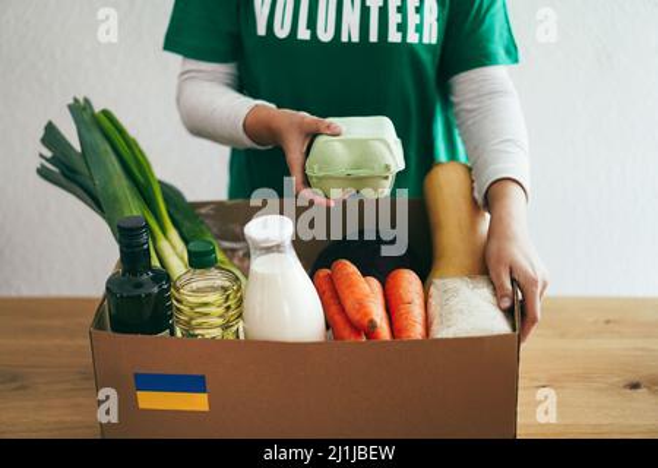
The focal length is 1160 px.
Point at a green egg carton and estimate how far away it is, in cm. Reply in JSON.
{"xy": [356, 158], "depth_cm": 134.7}
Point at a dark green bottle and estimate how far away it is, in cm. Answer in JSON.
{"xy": [138, 285], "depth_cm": 116.8}
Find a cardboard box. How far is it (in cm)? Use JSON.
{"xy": [310, 376], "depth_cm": 114.3}
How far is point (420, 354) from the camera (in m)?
1.14
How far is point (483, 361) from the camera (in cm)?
114.2
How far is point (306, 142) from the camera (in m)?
1.40
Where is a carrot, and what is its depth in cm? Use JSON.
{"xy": [356, 296], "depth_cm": 125.5}
